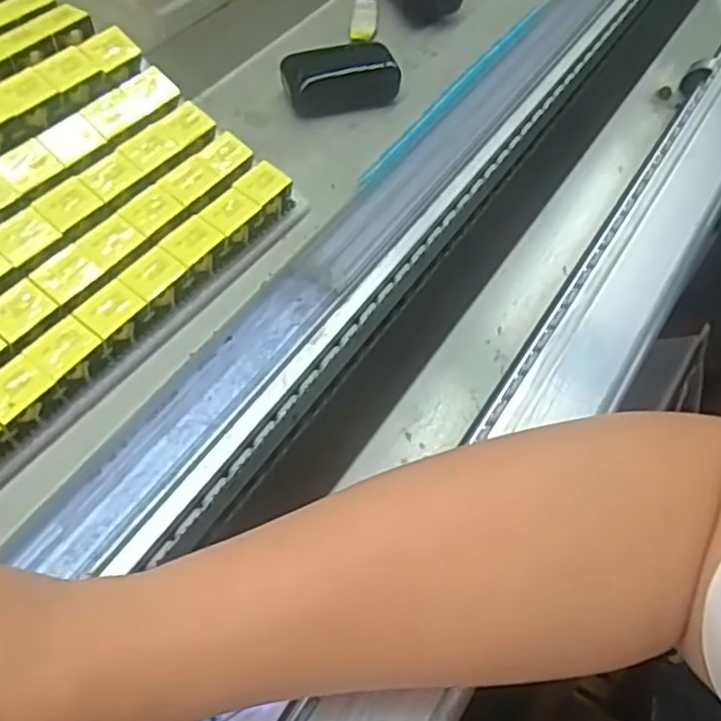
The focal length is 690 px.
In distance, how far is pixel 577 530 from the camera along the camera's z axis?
0.236 m

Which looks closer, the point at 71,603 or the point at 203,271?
the point at 71,603

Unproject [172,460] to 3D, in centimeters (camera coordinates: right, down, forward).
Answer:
(-8.7, 4.7, 32.2)

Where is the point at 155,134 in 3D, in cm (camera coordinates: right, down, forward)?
(-11.3, -12.5, 38.4)

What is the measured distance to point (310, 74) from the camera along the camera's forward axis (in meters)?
0.464

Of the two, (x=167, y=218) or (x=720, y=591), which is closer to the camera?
(x=720, y=591)

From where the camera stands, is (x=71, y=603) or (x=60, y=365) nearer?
(x=71, y=603)

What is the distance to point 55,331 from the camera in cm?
32.0

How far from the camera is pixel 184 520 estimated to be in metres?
0.317

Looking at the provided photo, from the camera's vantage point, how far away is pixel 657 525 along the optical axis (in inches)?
9.39

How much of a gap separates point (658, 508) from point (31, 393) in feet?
0.850

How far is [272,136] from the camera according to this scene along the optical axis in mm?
463

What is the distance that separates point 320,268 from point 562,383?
14.5 cm

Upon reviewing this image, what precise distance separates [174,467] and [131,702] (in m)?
0.122

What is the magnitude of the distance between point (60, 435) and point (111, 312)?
0.204 feet

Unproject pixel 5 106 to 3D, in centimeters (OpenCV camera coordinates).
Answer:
(-18.1, -12.9, 35.3)

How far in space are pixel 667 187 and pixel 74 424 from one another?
38.4 centimetres

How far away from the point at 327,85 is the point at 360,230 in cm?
12.1

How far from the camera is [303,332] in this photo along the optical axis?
36.8 cm

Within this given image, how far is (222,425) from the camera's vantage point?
1.098ft

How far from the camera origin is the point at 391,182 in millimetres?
436

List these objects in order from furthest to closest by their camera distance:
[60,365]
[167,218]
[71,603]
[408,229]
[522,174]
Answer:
1. [522,174]
2. [408,229]
3. [167,218]
4. [60,365]
5. [71,603]

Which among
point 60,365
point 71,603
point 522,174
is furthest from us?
point 522,174
